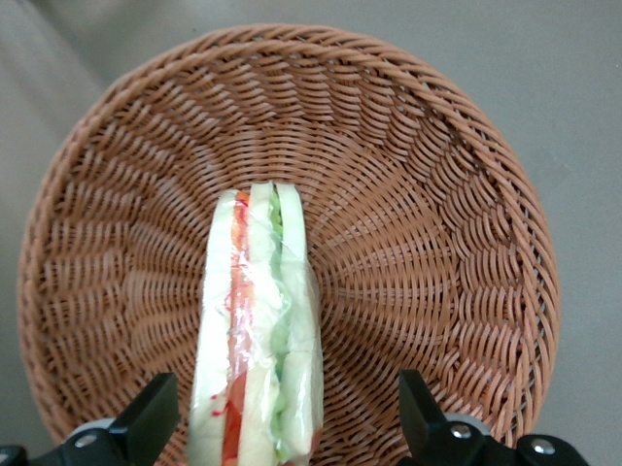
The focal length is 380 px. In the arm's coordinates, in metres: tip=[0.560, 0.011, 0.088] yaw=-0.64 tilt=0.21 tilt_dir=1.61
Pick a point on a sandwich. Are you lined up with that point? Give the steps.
Sandwich: at (258, 331)
Where the gripper would land: (285, 359)
Offset right in the image ≈ -0.009 m
Offset up in the image ≈ 0.016 m
Image right, in the arm's axes = (cos(yaw), sin(yaw)) = (cos(-0.64), sin(-0.64)) = (0.802, -0.597)
Image up, in the arm's axes = (-sin(yaw), cos(yaw)) = (0.597, 0.802)
Move = offset right × image right + offset up × image up = -0.009 × (0.802, -0.597) + 0.016 × (0.597, 0.802) = (0.002, 0.018) m
New position = tip + move = (0.560, 0.011) + (0.002, 0.018) = (0.562, 0.029) m
Length of the move = √(0.002² + 0.018²) = 0.018 m
Lined up (within 0.02 m)? 0.018 < 0.02, so yes
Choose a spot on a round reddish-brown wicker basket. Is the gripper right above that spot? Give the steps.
Round reddish-brown wicker basket: at (437, 222)
Where the gripper would land: (285, 359)
Offset right in the image ≈ 0.079 m
Offset up in the image ≈ 0.060 m
Image right, in the arm's axes = (cos(yaw), sin(yaw)) = (cos(-0.64), sin(-0.64)) = (0.802, -0.597)
Image up, in the arm's axes = (-sin(yaw), cos(yaw)) = (0.597, 0.802)
Move = offset right × image right + offset up × image up = 0.079 × (0.802, -0.597) + 0.060 × (0.597, 0.802) = (0.099, 0.001) m
New position = tip + move = (0.560, 0.011) + (0.099, 0.001) = (0.659, 0.012) m
Length of the move = √(0.099² + 0.001²) = 0.099 m
Lined up (within 0.02 m)? 0.099 ≥ 0.02, so no
